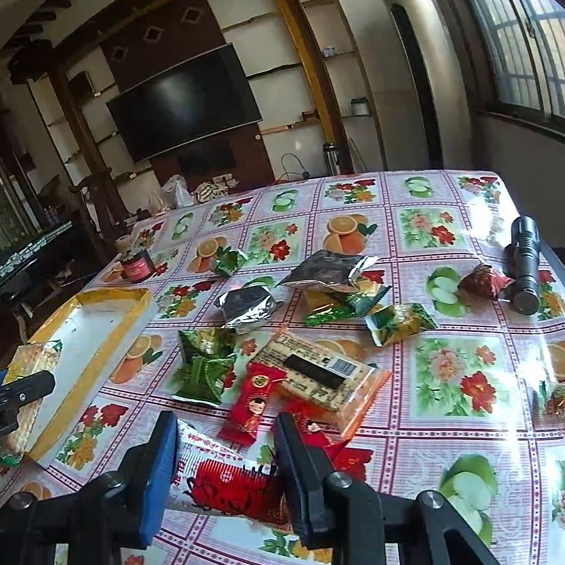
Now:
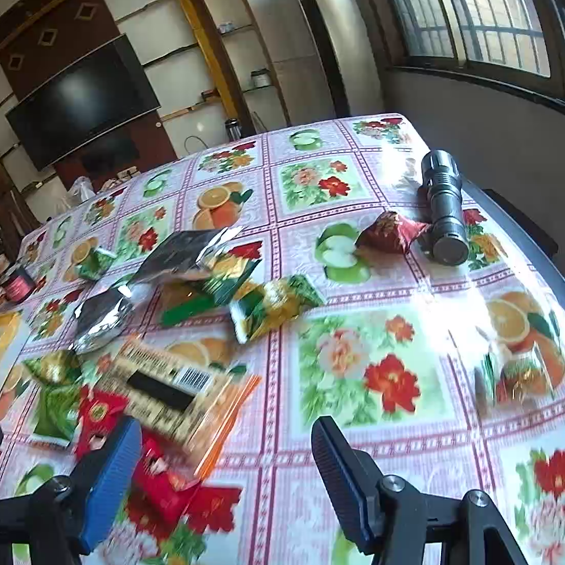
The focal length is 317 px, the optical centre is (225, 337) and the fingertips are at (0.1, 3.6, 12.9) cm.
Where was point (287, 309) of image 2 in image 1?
[411, 327]
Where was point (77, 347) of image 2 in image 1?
[228, 328]
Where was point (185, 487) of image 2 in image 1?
[334, 444]
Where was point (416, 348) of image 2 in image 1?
[496, 370]
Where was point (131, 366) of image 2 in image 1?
[286, 351]
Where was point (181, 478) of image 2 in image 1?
[331, 437]
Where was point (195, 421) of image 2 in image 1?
[346, 397]
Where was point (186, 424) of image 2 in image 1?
[338, 398]
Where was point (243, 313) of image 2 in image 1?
[375, 325]
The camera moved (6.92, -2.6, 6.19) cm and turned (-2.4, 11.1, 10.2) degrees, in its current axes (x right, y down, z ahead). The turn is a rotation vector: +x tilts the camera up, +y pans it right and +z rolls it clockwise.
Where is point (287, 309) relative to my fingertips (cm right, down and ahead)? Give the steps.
Same point in image 1: (411, 327)
Lens distortion: too large to triangulate
Depth by eye ≈ 21.7 cm
Right of the camera = (x − centre x) × depth ÷ focal length = (287 − 225) × 21.7 ÷ 317 = 4.2 cm
Down from the camera = (y − centre y) × depth ÷ focal length = (309 − 337) × 21.7 ÷ 317 = -1.9 cm
Offset = (right, down, depth) − fingertips = (4.2, -1.9, 21.7) − (0.1, 3.6, 12.9) = (4.1, -5.5, 8.8) cm
If I closed now, would that point be between the fingertips? no
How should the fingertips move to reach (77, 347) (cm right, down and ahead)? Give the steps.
Same point in image 1: (228, 328)
Lens distortion: too large to triangulate
Depth by eye ≈ 26.1 cm
Right of the camera ≈ -13.3 cm
Down from the camera ≈ 0.8 cm
Offset = (right, down, depth) − fingertips = (-13.3, 0.8, 26.1) − (0.1, 3.6, 12.9) = (-13.4, -2.8, 13.2) cm
If I closed now, would that point be between the fingertips? no
